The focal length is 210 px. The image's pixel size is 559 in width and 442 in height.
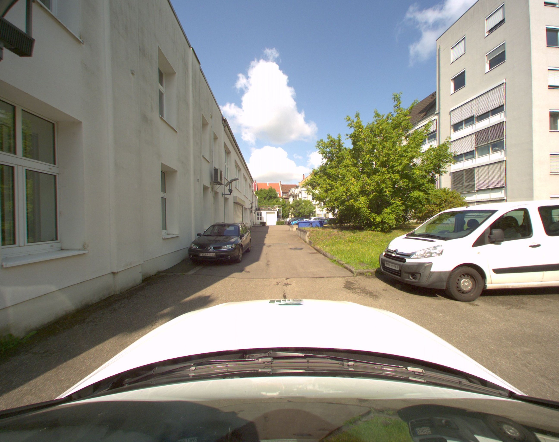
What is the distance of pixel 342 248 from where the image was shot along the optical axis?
32.1 feet

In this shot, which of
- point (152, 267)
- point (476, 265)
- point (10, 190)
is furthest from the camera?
point (152, 267)

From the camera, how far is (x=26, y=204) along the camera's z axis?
2778mm

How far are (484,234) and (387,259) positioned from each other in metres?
2.29

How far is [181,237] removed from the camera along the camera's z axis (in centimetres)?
762

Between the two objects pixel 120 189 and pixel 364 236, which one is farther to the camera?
pixel 364 236

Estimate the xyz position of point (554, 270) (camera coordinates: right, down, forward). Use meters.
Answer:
(5.79, 1.08, 4.47)

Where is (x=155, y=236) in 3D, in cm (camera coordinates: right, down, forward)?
(-350, 46, 571)

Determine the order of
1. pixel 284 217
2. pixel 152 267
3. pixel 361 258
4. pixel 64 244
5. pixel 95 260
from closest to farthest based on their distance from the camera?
pixel 64 244 < pixel 95 260 < pixel 152 267 < pixel 361 258 < pixel 284 217

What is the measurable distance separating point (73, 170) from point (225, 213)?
11.5 meters

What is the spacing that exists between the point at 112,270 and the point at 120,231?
2.67 ft

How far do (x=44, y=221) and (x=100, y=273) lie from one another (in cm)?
139

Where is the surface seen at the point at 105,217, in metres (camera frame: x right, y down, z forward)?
(-3.79, -0.06, 4.46)

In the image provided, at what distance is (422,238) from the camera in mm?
4793

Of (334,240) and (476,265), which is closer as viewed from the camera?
(476,265)

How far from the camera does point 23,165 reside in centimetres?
277

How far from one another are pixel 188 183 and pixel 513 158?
2330cm

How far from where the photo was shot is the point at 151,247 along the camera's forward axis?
5.52m

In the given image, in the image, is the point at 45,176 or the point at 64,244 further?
the point at 64,244

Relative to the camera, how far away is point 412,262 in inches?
176

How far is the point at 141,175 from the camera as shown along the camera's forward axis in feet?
16.9

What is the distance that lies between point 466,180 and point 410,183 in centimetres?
1274

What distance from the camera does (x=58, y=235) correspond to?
3187mm
